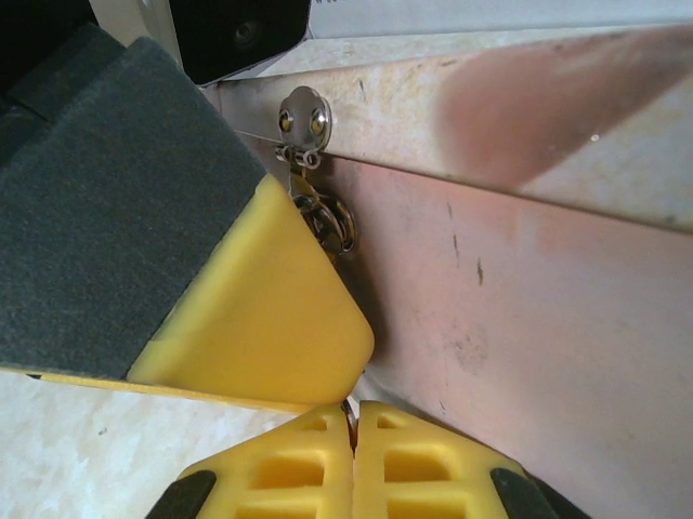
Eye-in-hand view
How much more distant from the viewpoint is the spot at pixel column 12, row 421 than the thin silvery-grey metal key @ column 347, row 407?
21.3 centimeters
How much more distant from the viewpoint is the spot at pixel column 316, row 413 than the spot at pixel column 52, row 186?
2.7 centimeters
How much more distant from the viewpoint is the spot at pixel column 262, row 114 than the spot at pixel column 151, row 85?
3.5 centimeters
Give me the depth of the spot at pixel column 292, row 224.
6.6 centimeters
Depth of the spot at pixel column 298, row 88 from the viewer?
8.4 centimeters
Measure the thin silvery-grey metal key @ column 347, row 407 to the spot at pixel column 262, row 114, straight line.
6.9 centimeters
